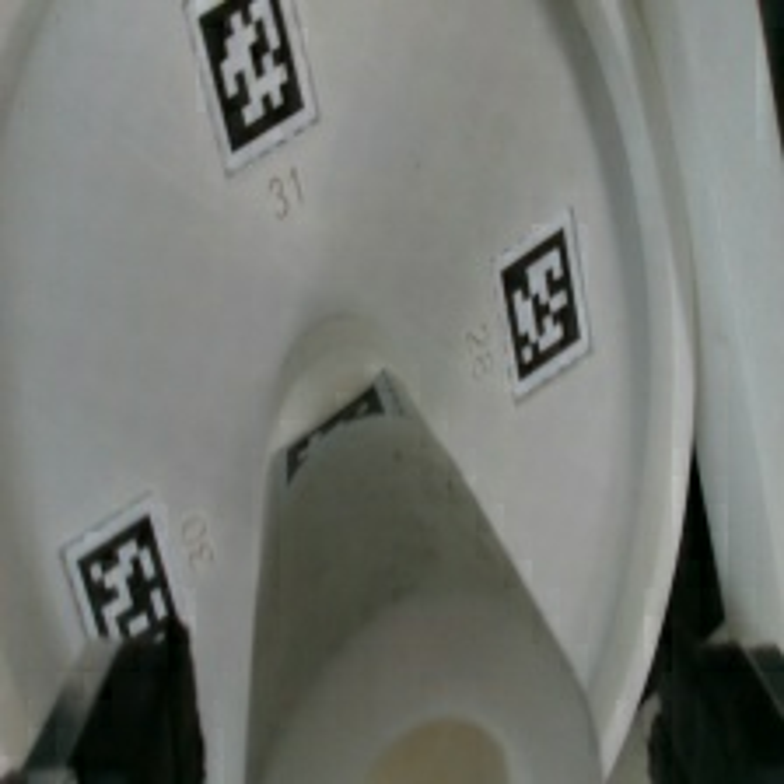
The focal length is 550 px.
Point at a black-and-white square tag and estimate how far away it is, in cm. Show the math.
Position in the image: (250, 54)
Edges: (207, 87), (306, 67)
Apparent span = sqrt((306 - 207)**2 + (87 - 67)**2) = 101 px
Physical span ~ 2.5 cm
Distance = focal length * physical span / apparent span = 550 * 2.5 / 101 = 13.6 cm
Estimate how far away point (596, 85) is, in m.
0.15
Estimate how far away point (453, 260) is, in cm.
15.7
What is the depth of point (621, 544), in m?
0.18
